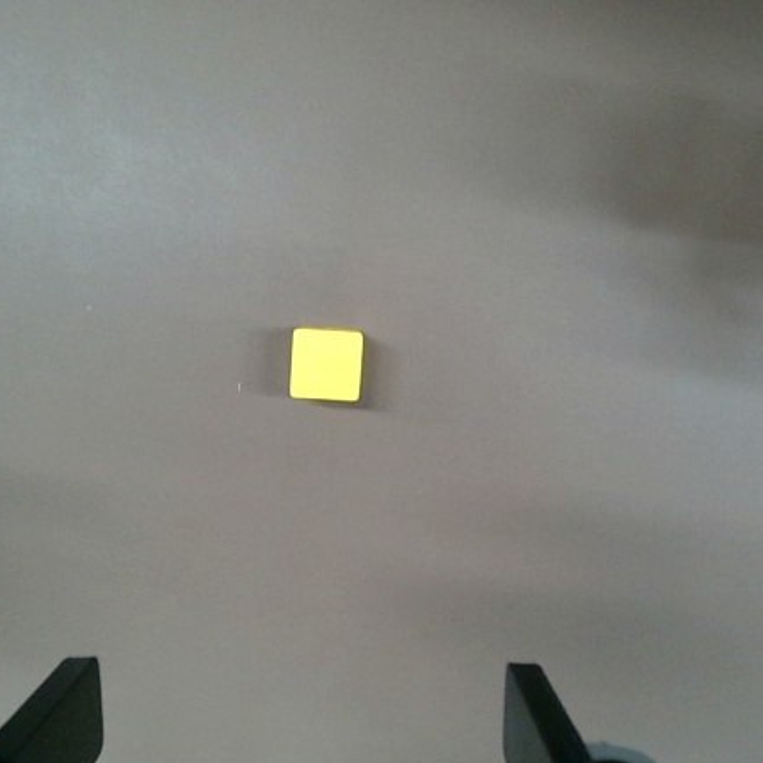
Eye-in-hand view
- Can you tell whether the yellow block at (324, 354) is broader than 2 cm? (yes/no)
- yes
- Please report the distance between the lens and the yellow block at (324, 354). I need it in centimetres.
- 49.1 cm
